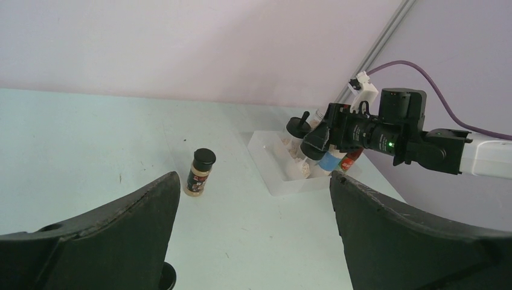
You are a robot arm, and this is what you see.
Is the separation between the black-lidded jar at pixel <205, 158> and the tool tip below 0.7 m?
yes
